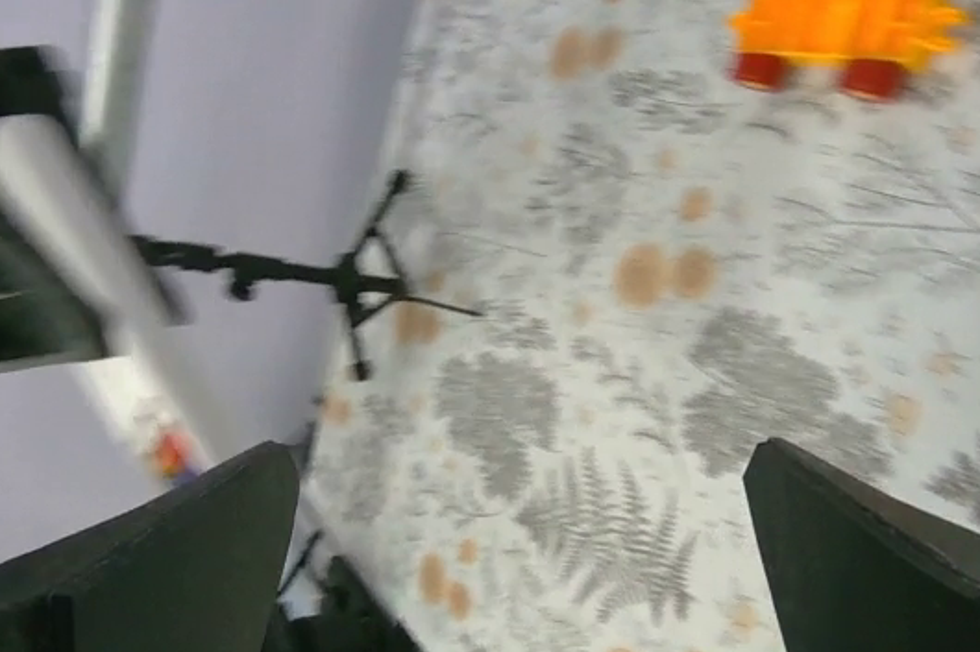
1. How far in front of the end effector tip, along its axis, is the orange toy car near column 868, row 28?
25.2 centimeters
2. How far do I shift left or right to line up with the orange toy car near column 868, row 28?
Right by 15.1 centimeters
